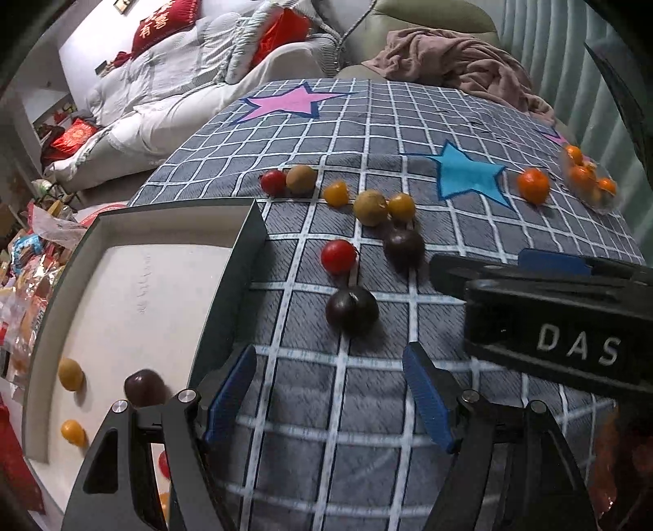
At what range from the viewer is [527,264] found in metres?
0.127

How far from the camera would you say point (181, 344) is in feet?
0.459

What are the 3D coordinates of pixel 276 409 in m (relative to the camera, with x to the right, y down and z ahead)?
(-0.028, 0.070, 0.121)

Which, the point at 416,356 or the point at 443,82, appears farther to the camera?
the point at 443,82

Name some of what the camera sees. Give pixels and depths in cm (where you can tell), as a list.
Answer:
- dark plum [352,309]: 13.1 cm
- white tray [241,261]: 14.9 cm
- red tomato [338,257]: 15.3 cm
- pink blanket [461,65]
- grey checked cloth [408,135]: 26.8 cm
- dark fruit [144,387]: 10.4 cm

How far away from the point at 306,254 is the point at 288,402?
0.098m

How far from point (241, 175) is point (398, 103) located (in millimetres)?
304

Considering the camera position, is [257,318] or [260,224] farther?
[260,224]

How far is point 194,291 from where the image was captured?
0.161 meters

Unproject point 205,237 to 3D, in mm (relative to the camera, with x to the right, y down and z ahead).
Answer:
(-100, -34, 185)

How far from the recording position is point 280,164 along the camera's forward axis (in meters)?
0.233

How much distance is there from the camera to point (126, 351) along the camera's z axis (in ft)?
0.444

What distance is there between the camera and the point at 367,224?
0.179 m

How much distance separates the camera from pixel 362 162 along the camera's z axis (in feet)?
0.728

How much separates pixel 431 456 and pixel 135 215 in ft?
0.971

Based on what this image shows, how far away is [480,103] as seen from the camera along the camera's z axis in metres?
0.365

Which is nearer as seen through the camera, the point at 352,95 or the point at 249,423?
the point at 249,423

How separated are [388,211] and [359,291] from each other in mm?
74
